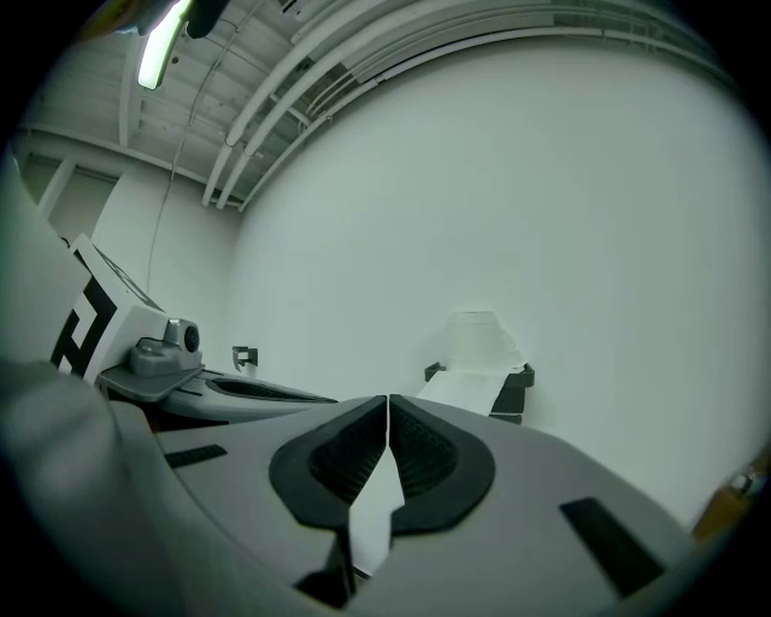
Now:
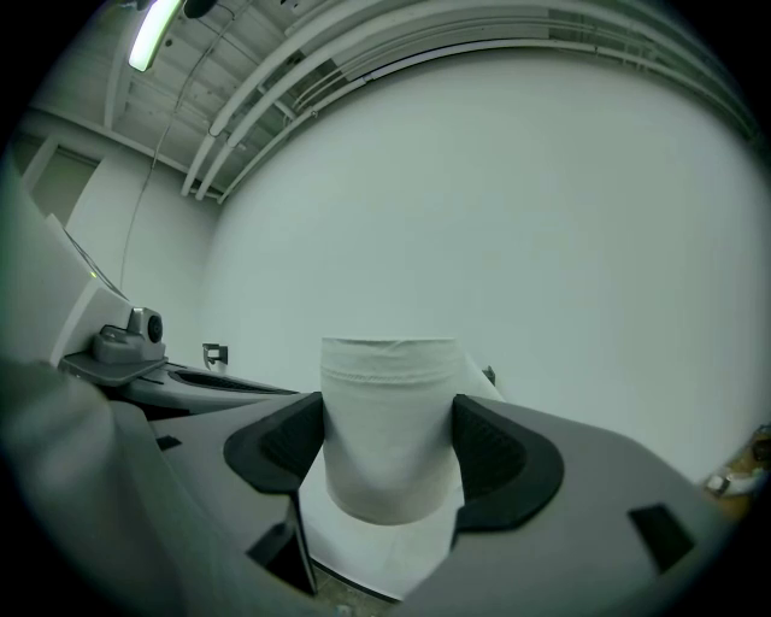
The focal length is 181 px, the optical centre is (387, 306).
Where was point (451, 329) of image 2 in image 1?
[486, 328]
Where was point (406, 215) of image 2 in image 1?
[435, 215]
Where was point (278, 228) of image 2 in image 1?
[304, 232]
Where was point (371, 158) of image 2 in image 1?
[394, 159]
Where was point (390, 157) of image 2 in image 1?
[413, 157]
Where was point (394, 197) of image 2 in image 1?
[421, 197]
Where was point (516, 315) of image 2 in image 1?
[550, 312]
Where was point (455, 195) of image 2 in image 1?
[484, 194]
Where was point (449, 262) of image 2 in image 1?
[482, 261]
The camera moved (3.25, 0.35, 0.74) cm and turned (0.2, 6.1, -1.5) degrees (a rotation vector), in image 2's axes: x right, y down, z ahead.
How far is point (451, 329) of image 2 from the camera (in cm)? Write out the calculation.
Same point in image 1: (486, 328)
Lens distortion: too large to triangulate
Estimated depth ≈ 33.1 cm
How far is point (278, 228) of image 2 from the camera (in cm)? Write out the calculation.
Same point in image 1: (304, 232)
Lens distortion: too large to triangulate
Estimated depth ≈ 68.9 cm
